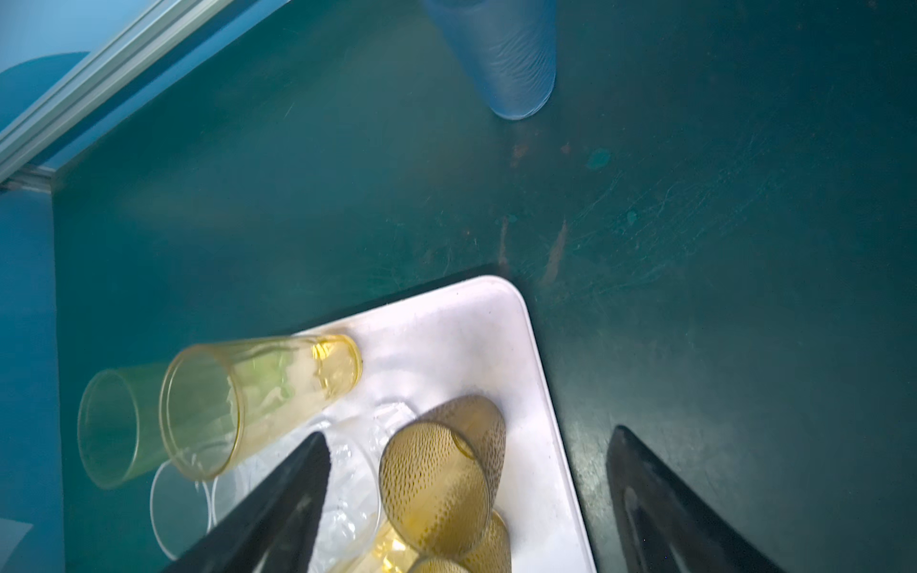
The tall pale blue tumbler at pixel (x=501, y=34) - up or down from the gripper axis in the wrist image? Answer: up
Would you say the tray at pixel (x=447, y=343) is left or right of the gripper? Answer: left
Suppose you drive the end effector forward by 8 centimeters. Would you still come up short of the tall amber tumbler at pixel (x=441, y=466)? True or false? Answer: true
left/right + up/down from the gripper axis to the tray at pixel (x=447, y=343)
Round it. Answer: 1 centimeter left and 11 centimeters down
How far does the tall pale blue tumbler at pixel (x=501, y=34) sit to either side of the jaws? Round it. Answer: 2 centimeters right
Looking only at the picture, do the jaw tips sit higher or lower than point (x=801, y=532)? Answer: higher
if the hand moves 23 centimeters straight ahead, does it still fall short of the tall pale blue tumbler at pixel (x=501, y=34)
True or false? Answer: false
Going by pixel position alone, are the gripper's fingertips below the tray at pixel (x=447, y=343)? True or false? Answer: true
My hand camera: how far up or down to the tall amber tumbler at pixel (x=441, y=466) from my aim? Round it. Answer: 16 centimeters down
